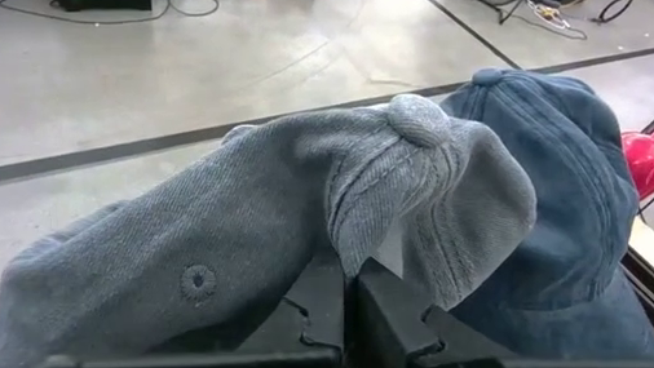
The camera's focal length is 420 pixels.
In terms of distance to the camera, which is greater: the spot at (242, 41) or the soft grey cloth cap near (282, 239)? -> the spot at (242, 41)
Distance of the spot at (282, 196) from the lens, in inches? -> 4.7 in
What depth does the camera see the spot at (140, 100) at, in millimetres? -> 1930 mm
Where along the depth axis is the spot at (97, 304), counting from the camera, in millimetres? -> 107 mm
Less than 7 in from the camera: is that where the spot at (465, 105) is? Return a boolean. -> false
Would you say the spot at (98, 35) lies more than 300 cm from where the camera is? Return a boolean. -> false
